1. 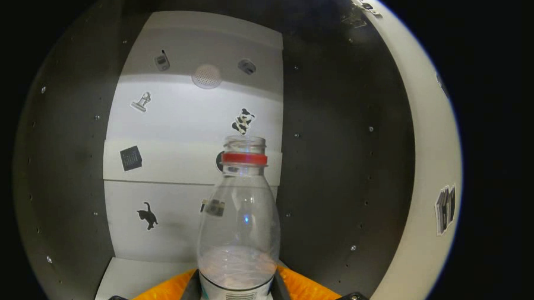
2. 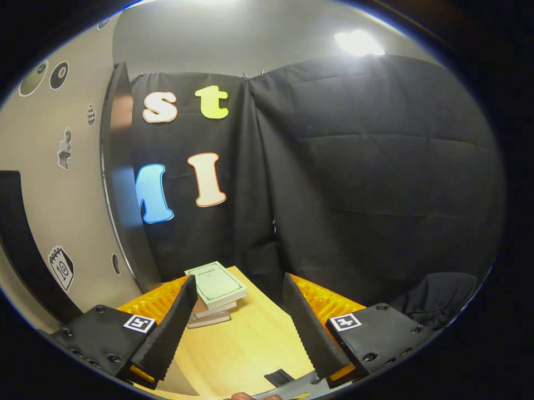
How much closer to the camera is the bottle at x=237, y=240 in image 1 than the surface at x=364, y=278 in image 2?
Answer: 58.0 centimetres
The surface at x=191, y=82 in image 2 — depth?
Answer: about 78.7 centimetres
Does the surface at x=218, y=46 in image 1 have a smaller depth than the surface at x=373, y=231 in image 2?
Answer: yes
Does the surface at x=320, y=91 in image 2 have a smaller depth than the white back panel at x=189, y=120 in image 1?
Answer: no
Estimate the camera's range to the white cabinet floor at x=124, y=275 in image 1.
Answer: about 16.7 centimetres
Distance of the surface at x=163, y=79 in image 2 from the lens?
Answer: about 64.9 centimetres
